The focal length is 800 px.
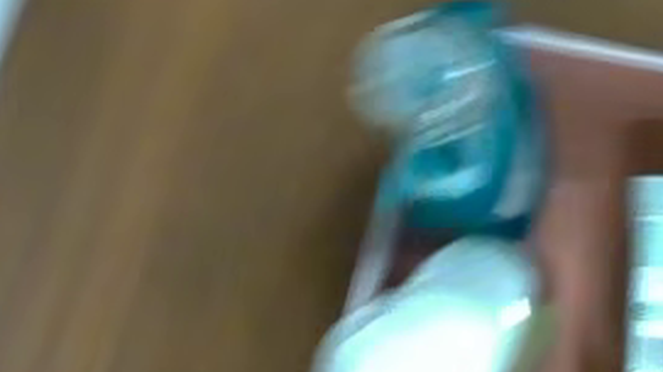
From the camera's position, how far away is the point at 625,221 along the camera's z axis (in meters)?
0.35

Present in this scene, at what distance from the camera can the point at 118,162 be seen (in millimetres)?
470

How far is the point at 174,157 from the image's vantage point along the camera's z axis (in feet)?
1.50

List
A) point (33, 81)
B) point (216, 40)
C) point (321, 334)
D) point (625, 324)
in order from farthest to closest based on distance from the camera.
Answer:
point (33, 81)
point (216, 40)
point (321, 334)
point (625, 324)

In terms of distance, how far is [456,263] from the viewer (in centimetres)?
27.9

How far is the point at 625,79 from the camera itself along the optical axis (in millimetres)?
308

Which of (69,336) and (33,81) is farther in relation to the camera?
(33,81)

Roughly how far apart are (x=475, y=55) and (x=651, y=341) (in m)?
0.16

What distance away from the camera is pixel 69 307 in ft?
1.54

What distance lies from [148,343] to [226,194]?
9.0cm

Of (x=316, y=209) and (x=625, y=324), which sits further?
(x=316, y=209)

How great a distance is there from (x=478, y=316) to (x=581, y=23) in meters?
0.19

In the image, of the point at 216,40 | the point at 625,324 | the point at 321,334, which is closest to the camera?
the point at 625,324

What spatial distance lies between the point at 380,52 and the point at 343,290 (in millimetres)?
203

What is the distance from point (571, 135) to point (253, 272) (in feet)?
0.58

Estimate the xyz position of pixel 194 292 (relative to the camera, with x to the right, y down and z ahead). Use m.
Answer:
(-0.070, 0.056, 0.439)

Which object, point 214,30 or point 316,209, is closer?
point 316,209

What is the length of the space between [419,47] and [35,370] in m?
0.34

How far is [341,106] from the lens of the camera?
1.381ft

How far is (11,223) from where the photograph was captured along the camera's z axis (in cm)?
49.3

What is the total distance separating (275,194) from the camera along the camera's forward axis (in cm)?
42.8

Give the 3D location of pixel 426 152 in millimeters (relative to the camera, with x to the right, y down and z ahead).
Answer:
(31, -11, 251)

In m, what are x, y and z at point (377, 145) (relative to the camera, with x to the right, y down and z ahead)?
(0.025, -0.021, 0.409)
